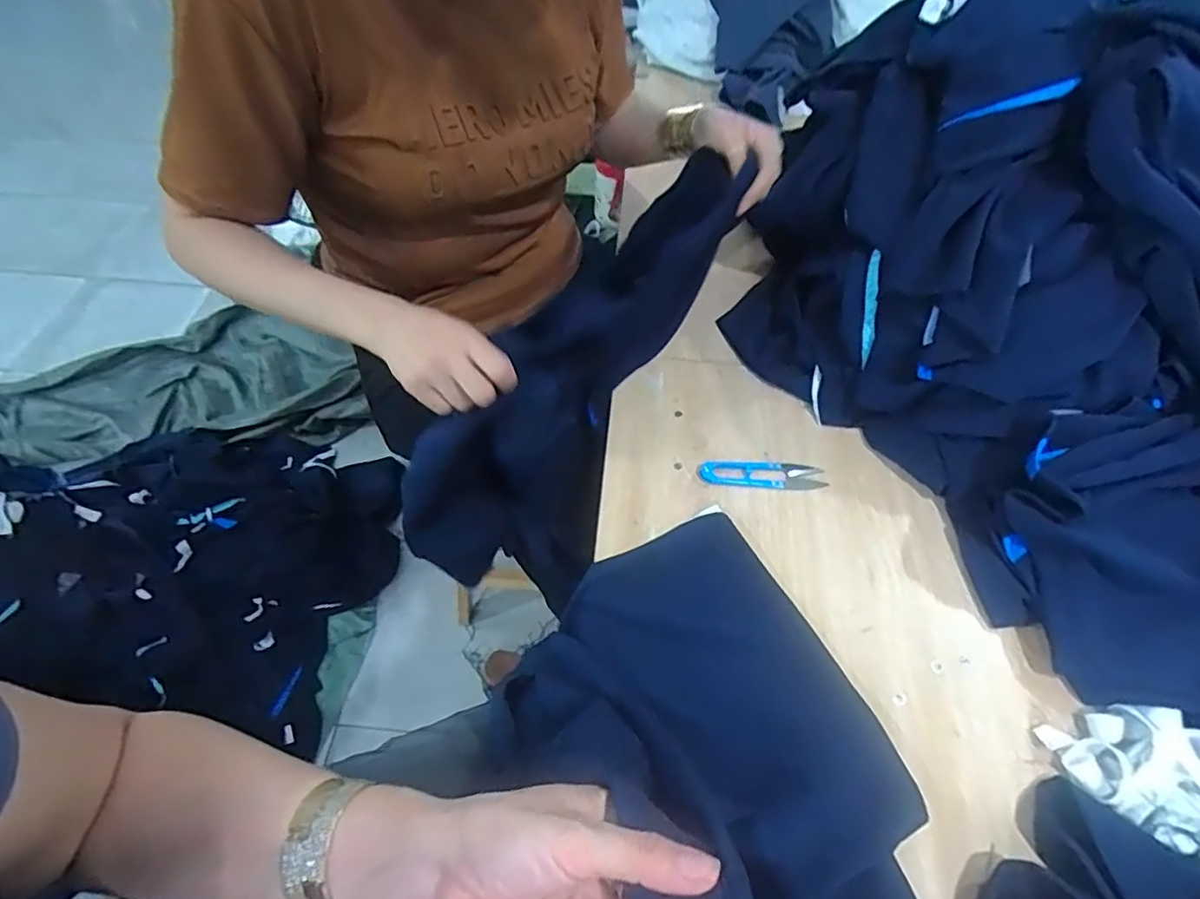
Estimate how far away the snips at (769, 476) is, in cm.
60.9
